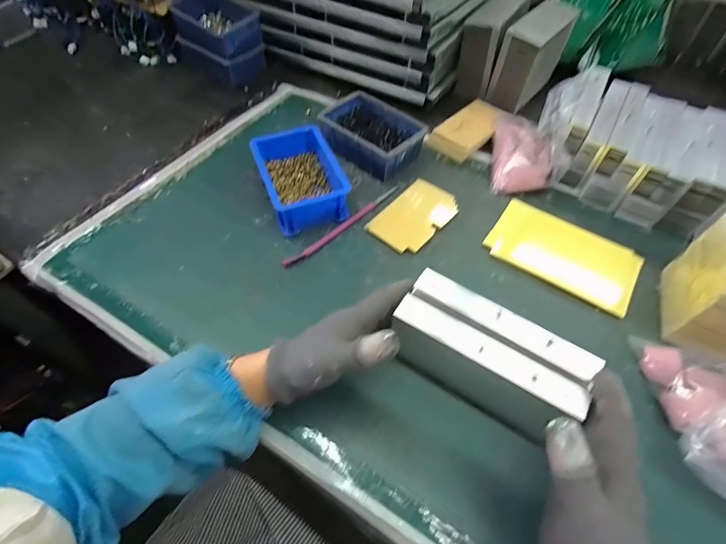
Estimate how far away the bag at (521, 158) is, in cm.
56.2
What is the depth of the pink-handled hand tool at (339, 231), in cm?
50.0
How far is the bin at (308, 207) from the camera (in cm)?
51.6
